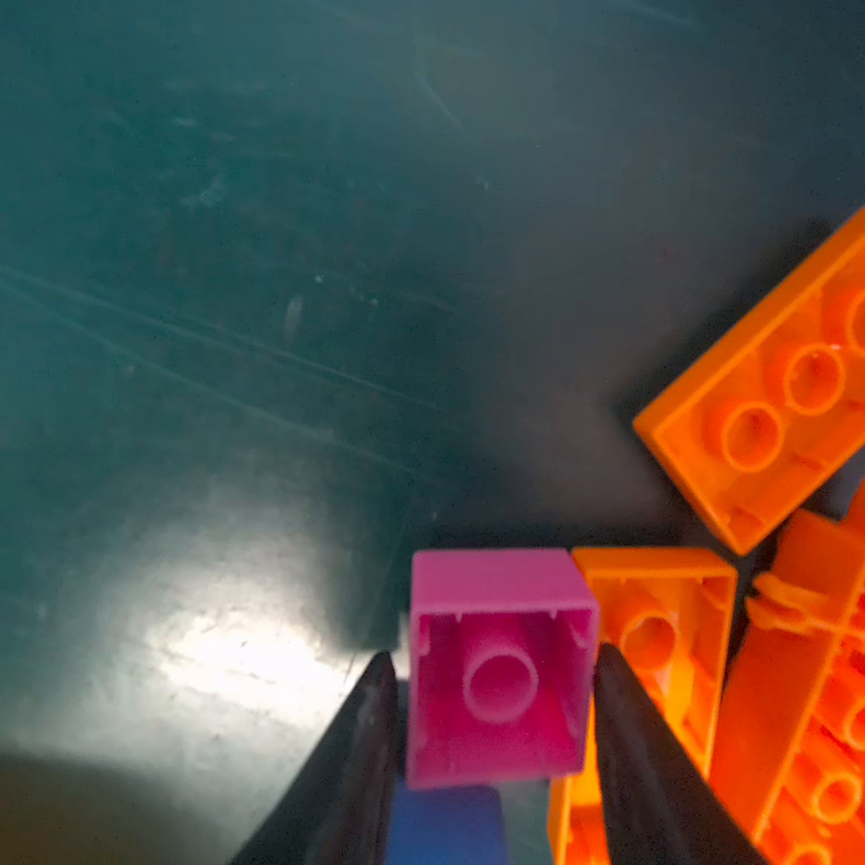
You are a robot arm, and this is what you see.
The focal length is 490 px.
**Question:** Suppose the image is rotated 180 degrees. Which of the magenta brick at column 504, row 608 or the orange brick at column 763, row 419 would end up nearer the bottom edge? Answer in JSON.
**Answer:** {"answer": "the orange brick"}

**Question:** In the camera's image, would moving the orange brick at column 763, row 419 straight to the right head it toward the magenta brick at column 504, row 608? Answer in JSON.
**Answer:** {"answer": "no"}

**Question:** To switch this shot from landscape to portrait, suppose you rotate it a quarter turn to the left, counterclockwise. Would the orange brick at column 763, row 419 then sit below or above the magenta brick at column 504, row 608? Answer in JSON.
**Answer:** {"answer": "above"}

